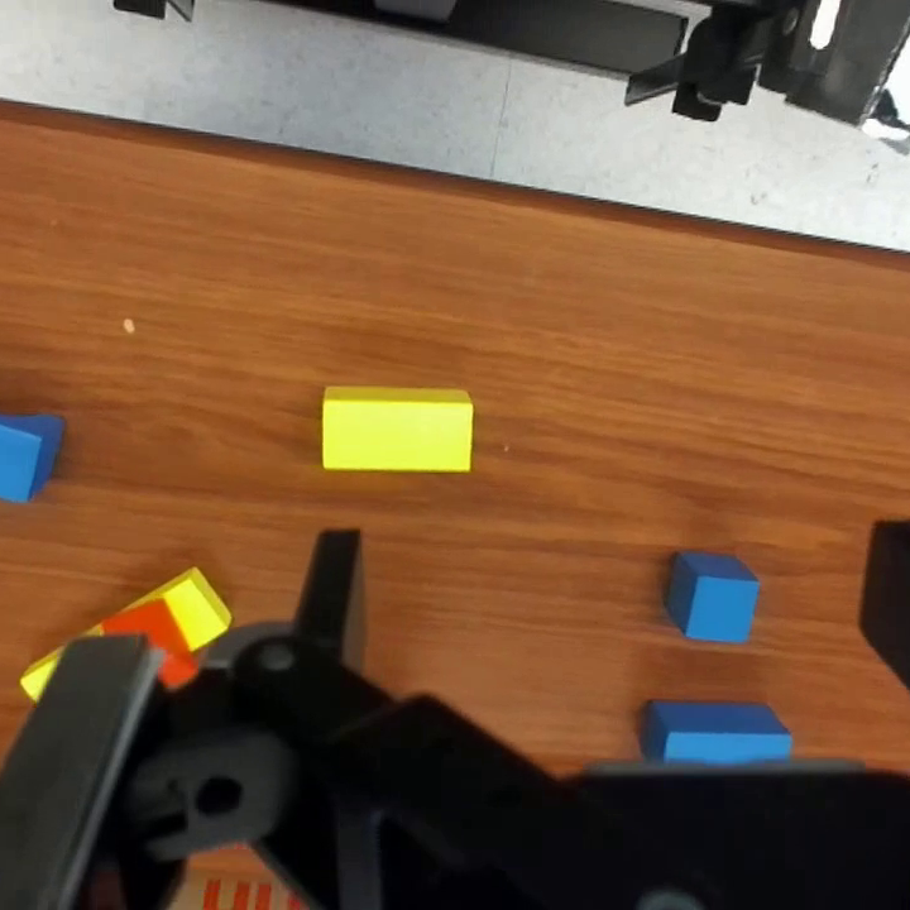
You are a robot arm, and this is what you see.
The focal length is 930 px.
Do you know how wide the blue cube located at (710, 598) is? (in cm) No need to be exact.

4 centimetres.

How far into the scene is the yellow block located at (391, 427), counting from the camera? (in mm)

348 millimetres.

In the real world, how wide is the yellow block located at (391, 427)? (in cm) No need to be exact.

3 centimetres.

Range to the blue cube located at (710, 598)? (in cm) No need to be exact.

40 centimetres.

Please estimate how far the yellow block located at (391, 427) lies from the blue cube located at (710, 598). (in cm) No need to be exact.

16 centimetres.

